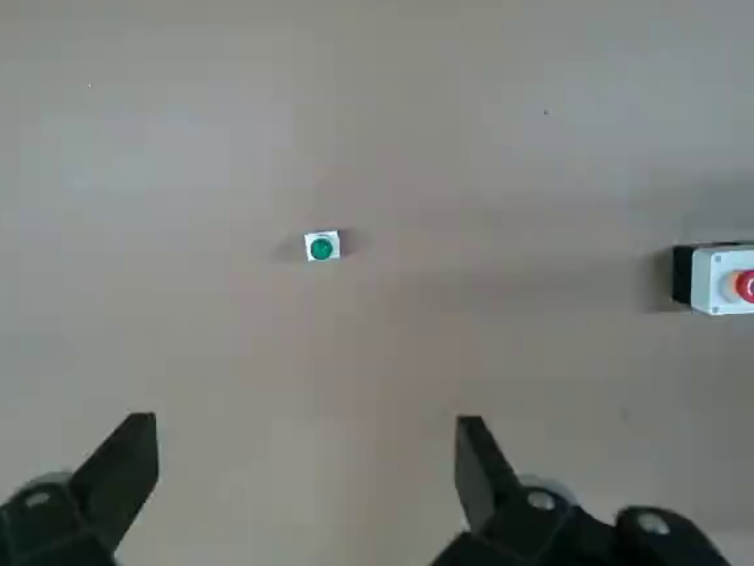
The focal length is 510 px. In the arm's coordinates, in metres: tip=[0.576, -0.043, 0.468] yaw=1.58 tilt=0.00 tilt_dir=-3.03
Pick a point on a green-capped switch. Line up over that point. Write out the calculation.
Green-capped switch: pixel (321, 243)
Spot straight below the gripper: (335, 256)
Error right in the picture ≈ -0.015 m
Error up in the picture ≈ 0.015 m
Picture right, in the arm's axes = (cos(yaw), sin(yaw)) = (cos(1.58), sin(1.58)) = (-0.009, 1.000)
Picture up, in the arm's axes = (-sin(yaw), cos(yaw)) = (-1.000, -0.009)
Move = error right · picture right + error up · picture up = -0.015 · (-0.009, 1.000) + 0.015 · (-1.000, -0.009) = (-0.015, -0.015) m
Target = tip + move = (0.576, -0.043) + (-0.015, -0.015) = (0.561, -0.058) m
Distance to move = √((-0.015)² + (-0.015)²) = 0.021 m
Lined up to begin with (within 0.02 m)? 0.021 ≥ 0.02, so no
